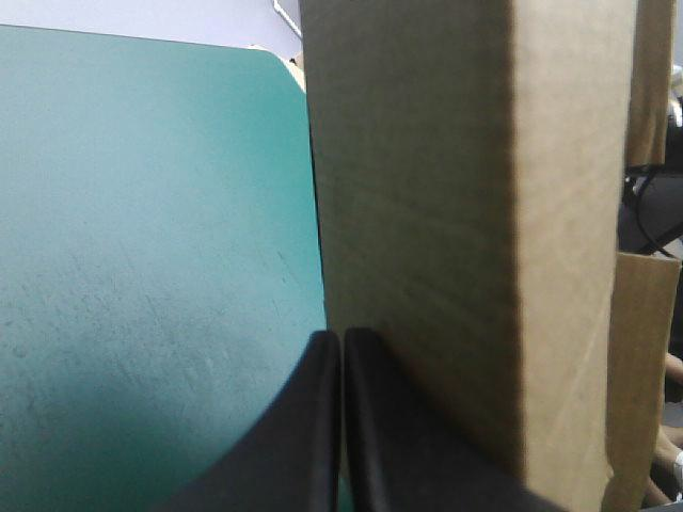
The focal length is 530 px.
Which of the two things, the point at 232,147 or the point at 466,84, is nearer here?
the point at 466,84

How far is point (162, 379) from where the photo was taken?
381mm

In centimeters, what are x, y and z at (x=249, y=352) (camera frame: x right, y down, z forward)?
(-7.4, 10.3, 44.3)

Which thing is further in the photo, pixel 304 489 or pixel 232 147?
pixel 232 147

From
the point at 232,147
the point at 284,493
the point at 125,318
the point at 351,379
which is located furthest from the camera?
the point at 232,147

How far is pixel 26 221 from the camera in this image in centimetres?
38.7

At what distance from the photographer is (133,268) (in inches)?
16.42

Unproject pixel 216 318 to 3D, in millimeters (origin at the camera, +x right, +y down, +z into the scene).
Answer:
(-101, 74, 440)

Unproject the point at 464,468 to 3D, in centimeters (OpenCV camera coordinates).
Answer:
(1.6, 3.0, 6.6)

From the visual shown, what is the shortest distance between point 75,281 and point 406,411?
1.185 feet

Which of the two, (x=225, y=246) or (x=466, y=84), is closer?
(x=466, y=84)

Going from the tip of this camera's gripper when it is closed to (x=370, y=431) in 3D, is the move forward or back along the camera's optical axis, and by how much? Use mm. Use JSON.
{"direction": "back", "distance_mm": 43}

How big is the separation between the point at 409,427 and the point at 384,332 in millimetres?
34

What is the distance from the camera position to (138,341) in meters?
0.385

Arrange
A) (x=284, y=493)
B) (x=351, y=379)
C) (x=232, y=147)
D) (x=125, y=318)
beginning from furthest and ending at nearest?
(x=232, y=147)
(x=125, y=318)
(x=351, y=379)
(x=284, y=493)

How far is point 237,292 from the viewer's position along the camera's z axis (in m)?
0.471

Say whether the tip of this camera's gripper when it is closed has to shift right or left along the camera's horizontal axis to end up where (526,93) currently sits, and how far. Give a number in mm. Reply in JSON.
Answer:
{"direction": "right", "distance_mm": 22}

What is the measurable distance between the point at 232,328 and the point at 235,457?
38.5 centimetres

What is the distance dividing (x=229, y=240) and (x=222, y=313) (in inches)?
3.25

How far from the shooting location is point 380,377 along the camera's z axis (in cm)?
9.3

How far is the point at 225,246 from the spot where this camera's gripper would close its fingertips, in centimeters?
38.8

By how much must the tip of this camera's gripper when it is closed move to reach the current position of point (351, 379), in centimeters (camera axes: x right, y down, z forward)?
(0.1, -0.4, -2.3)

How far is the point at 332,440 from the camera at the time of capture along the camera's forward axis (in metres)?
0.085

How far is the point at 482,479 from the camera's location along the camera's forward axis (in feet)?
0.209

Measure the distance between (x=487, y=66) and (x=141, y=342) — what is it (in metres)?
0.373

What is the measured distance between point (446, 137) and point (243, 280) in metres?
0.425

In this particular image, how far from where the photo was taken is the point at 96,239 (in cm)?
41.2
